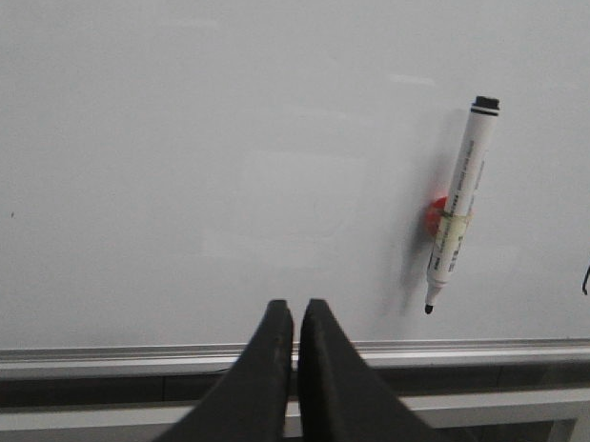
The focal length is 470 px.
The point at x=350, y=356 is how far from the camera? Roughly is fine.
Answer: Approx. 9cm
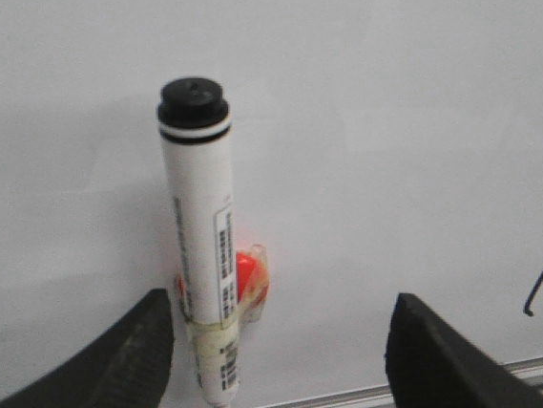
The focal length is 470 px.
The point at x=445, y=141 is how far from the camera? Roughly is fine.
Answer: Approx. 14cm
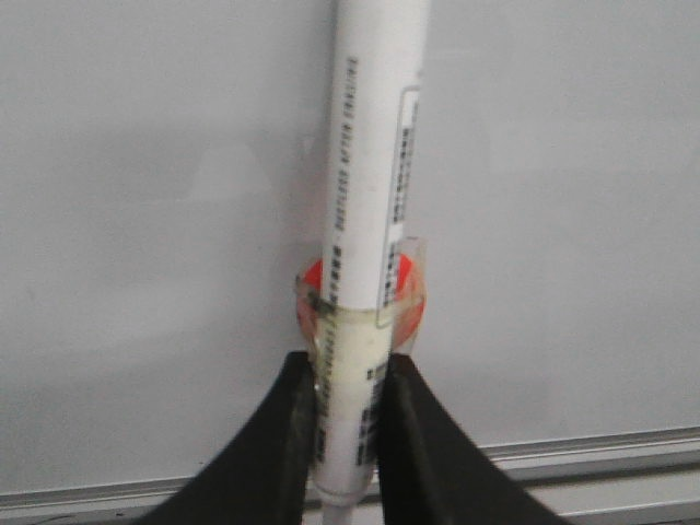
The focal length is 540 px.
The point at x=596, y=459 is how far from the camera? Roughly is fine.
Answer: Approx. 21cm
